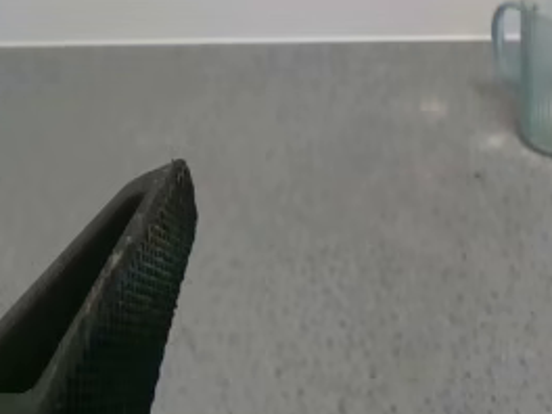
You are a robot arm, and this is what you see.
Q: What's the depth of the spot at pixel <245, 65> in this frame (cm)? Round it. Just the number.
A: 67
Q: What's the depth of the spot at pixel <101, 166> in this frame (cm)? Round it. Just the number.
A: 55
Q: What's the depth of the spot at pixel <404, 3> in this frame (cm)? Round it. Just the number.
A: 65
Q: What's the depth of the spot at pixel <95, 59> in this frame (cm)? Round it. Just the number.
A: 72
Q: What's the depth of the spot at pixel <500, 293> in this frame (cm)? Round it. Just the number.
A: 38
